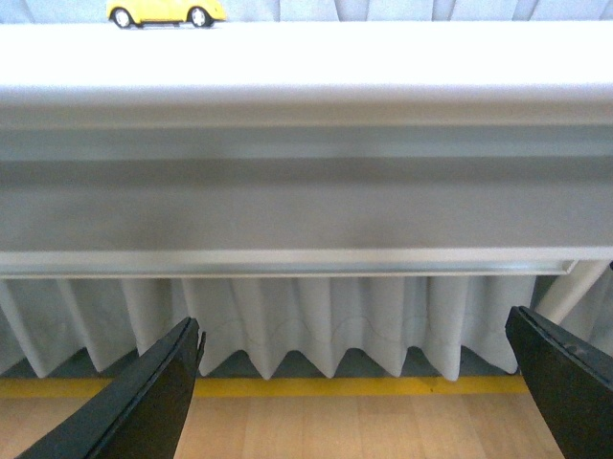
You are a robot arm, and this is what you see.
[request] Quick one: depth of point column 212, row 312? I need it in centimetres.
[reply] Along the camera's viewing axis, point column 212, row 312 is 73.0 centimetres out.
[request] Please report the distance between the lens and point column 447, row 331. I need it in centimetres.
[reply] In camera coordinates, point column 447, row 331 has a depth of 73.4 centimetres.
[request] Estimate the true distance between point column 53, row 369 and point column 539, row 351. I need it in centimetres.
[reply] The Euclidean distance from point column 53, row 369 to point column 539, row 351 measures 86.6 centimetres.
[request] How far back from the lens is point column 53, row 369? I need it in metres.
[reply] Along the camera's viewing axis, point column 53, row 369 is 0.723 metres out.
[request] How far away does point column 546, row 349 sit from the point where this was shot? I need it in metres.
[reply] The depth of point column 546, row 349 is 0.084 metres.
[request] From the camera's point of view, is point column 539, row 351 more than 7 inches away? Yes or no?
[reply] No
